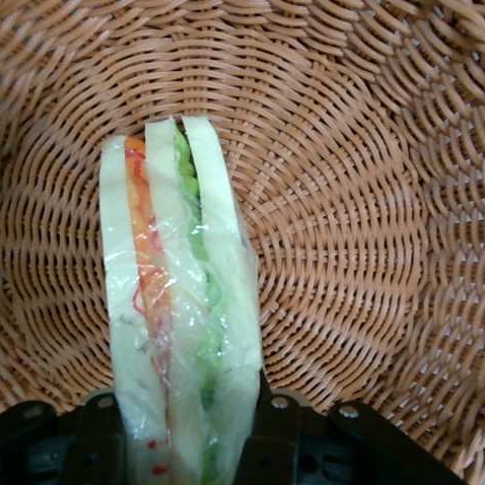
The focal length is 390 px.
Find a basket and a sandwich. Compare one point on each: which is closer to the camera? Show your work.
Basket: pixel (393, 252), depth ≈ 18.8 cm
Sandwich: pixel (180, 302), depth ≈ 12.3 cm
Depths: 12.3 < 18.8
Answer: sandwich
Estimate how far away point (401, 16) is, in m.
0.147
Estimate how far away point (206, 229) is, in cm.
13.7
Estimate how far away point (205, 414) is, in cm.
12.0
